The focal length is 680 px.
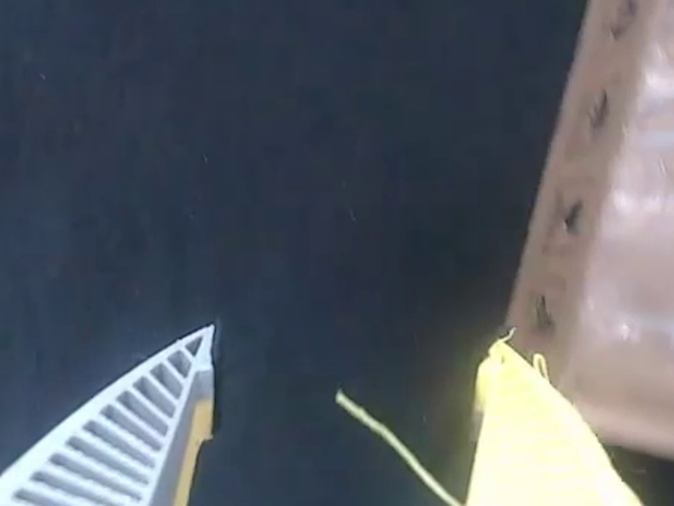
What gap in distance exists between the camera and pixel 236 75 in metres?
0.216

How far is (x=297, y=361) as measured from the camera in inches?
8.85

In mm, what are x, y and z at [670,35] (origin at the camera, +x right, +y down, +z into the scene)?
(85, -56, 181)

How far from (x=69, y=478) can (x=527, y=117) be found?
0.612ft

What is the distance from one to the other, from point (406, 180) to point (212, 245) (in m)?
0.067

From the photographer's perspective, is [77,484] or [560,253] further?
[560,253]

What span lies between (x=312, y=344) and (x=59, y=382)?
0.083 m

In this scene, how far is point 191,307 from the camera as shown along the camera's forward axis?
0.219 meters

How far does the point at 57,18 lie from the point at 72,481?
0.167 metres

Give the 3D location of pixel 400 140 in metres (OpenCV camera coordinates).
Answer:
(0.021, -0.037, 0.224)

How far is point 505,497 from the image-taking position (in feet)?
0.300

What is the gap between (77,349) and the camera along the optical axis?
21.6 cm

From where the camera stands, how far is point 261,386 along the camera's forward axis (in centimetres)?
22.4

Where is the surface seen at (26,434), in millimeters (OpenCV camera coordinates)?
(-100, 59, 216)

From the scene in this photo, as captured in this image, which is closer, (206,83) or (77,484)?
(77,484)

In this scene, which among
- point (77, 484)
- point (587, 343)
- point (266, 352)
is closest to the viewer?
point (77, 484)

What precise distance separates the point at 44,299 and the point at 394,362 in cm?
11.5

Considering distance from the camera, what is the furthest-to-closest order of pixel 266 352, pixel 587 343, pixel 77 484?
pixel 266 352 > pixel 587 343 > pixel 77 484

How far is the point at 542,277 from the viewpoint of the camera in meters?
0.208

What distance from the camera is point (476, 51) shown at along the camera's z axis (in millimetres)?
226

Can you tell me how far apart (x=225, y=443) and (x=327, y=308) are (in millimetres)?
56

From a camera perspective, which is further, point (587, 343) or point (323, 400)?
point (323, 400)

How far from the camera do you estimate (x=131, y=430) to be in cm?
9.9
